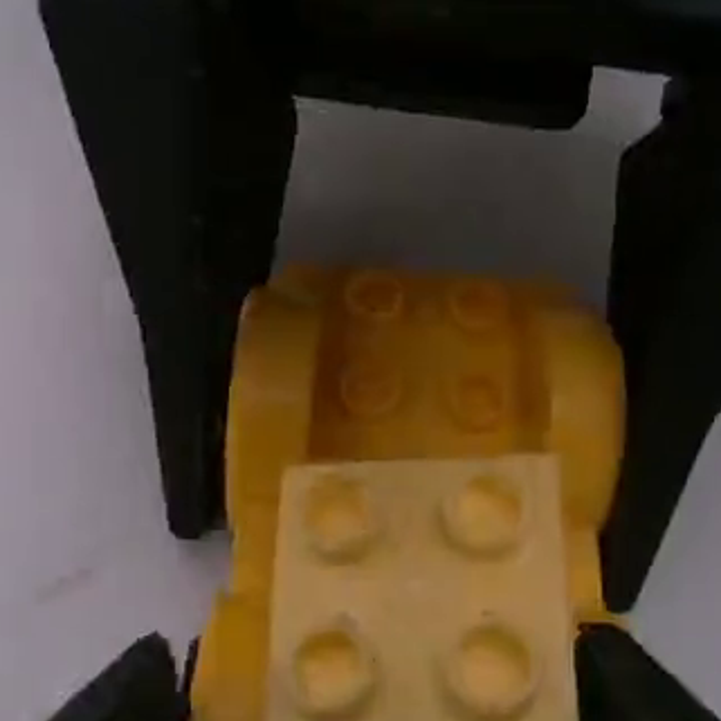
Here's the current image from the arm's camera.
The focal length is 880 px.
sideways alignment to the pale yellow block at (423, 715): Right: 0.4 centimetres
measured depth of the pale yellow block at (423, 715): 8.1 centimetres
